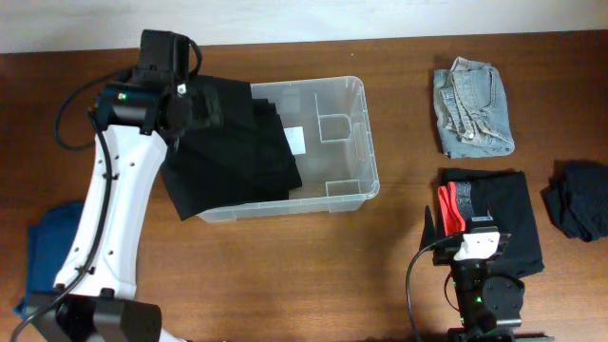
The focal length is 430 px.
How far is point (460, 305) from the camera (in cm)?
68.7
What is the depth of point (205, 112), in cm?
66.9
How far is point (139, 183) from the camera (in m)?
0.462
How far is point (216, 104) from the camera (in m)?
0.689
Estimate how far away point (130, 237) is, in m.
0.449
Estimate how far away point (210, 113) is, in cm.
69.0
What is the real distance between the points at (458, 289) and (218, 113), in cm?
47.7
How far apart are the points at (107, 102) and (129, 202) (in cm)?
12.0
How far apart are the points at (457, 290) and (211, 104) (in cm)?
49.4
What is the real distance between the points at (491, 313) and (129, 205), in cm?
49.3
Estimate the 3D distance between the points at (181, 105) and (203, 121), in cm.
13.6
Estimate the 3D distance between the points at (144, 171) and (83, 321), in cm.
16.9
